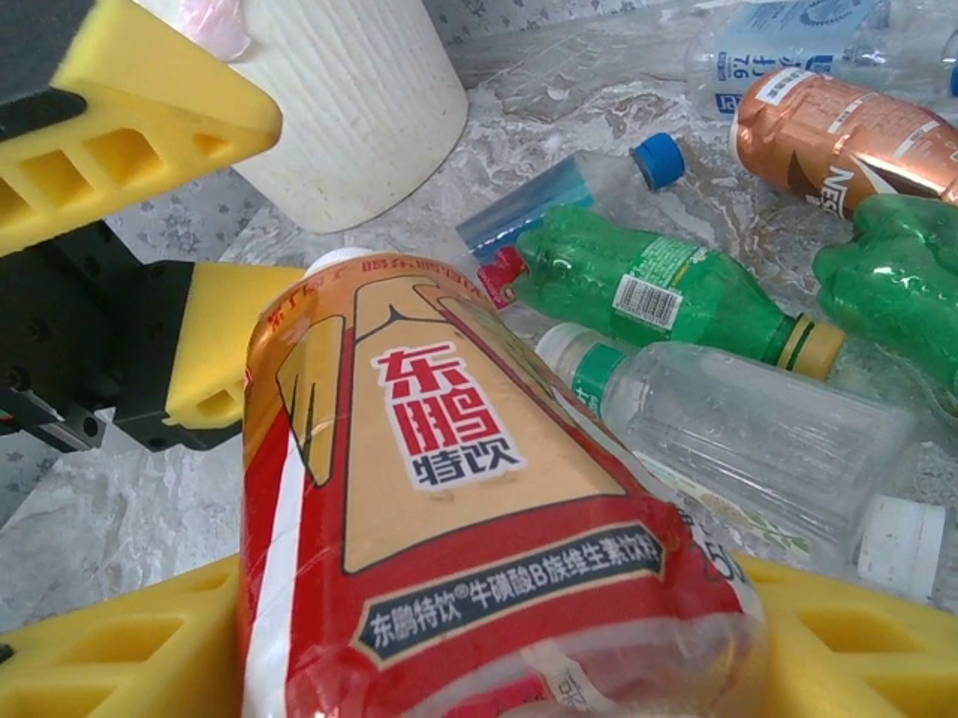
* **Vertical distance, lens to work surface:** 27 cm
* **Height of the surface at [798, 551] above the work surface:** 4 cm
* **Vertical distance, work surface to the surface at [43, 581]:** 0 cm
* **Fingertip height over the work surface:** 18 cm
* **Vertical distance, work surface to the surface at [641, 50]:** 0 cm
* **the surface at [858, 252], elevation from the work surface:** 5 cm
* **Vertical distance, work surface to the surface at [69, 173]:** 25 cm
